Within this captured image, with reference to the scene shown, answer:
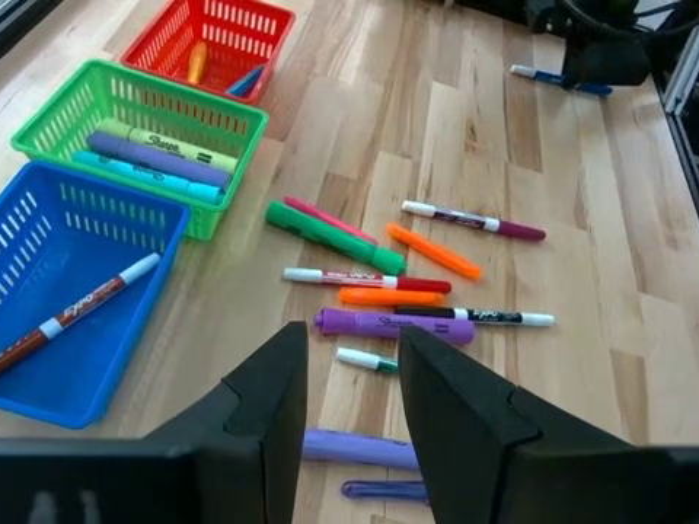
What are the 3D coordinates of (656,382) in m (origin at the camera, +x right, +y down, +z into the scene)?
(0.250, 0.098, 0.399)

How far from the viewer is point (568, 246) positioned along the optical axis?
46.1cm

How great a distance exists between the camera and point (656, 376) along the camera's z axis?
1.321ft

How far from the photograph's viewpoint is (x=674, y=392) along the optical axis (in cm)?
39.8

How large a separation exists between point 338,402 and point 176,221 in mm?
165

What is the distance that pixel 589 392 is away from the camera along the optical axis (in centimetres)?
37.7

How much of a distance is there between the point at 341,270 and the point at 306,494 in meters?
0.168

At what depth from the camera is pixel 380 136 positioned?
48.2cm

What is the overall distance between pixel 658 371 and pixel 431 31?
1.542ft

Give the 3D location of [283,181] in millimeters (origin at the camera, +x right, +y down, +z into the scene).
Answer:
(-60, -72, 418)

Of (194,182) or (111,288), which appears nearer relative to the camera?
(111,288)

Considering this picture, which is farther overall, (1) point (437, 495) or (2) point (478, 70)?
(2) point (478, 70)

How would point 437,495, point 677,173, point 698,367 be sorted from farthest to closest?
point 677,173 > point 698,367 > point 437,495

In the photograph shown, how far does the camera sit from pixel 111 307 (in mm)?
312

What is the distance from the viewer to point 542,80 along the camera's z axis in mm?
616

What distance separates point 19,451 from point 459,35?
0.692 meters

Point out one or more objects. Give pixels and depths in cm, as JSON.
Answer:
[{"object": "green basket", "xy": [47, 130], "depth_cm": 32.8}]

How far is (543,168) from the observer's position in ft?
1.702
